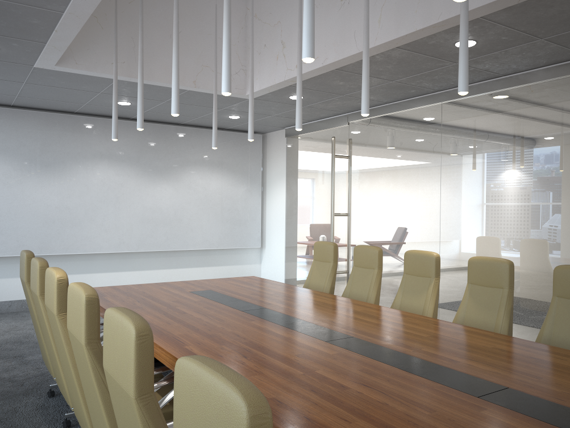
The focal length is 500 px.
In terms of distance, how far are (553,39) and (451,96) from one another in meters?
2.06

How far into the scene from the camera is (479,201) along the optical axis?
6.62 m

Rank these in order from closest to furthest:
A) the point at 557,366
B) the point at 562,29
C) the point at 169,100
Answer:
the point at 557,366 < the point at 562,29 < the point at 169,100

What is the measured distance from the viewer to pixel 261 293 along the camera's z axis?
216 inches

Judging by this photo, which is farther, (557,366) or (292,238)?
(292,238)

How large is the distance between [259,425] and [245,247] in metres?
9.83

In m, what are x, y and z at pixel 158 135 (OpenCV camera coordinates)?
(-2.46, -1.53, 9.79)

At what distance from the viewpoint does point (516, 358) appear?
315 cm

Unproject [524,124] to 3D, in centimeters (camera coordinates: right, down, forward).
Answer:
(289, -108, 610)

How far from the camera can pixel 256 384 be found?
8.63ft

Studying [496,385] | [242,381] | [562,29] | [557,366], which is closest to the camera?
[242,381]

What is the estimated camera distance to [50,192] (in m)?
8.75

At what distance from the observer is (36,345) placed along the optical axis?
6588mm

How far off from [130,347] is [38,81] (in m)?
6.20

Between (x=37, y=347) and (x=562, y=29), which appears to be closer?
(x=562, y=29)

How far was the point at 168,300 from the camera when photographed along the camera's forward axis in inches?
197

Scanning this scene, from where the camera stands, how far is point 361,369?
2.91m

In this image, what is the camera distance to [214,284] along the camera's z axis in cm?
607

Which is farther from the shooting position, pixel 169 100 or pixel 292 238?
pixel 292 238

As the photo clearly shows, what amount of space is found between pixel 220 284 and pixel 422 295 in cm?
238

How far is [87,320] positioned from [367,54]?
3.14 meters

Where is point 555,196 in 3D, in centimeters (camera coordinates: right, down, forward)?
(310, -20, 578)

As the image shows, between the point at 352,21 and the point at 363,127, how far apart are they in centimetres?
315
